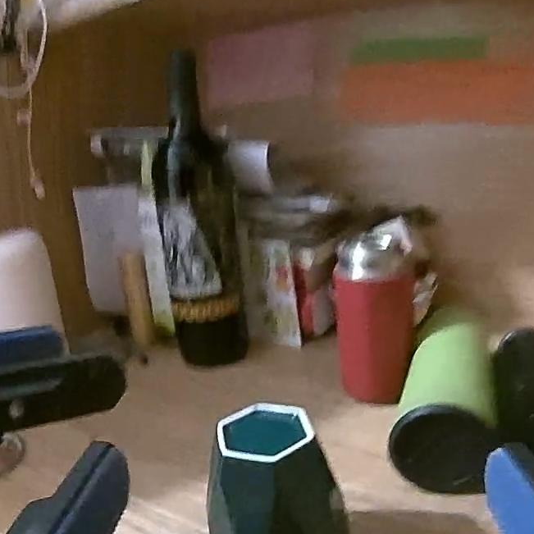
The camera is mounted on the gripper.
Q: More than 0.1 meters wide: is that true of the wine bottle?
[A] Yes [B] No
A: B
